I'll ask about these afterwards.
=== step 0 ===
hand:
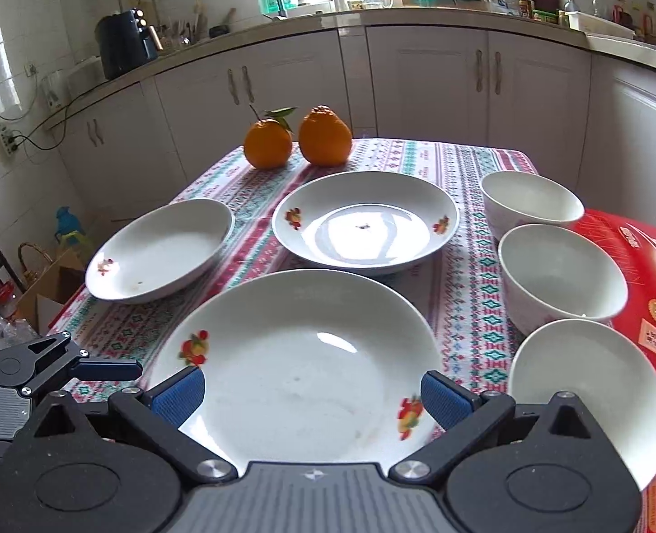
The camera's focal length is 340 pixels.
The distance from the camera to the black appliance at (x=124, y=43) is 978 mm.
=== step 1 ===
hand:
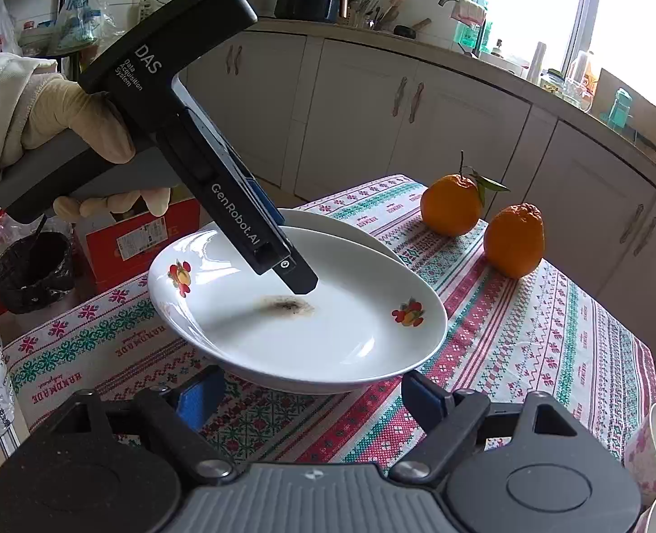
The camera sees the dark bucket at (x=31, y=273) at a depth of 661 mm.
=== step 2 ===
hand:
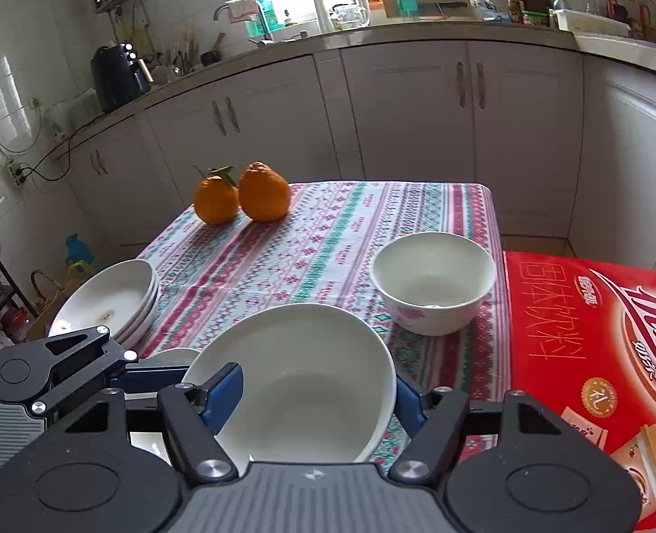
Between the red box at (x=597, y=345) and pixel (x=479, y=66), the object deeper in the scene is pixel (x=479, y=66).
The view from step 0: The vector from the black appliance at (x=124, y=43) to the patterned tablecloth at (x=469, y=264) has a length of 1515 mm.
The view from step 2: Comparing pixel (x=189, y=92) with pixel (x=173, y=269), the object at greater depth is pixel (x=189, y=92).
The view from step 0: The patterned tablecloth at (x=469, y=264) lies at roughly 289 mm from the camera.
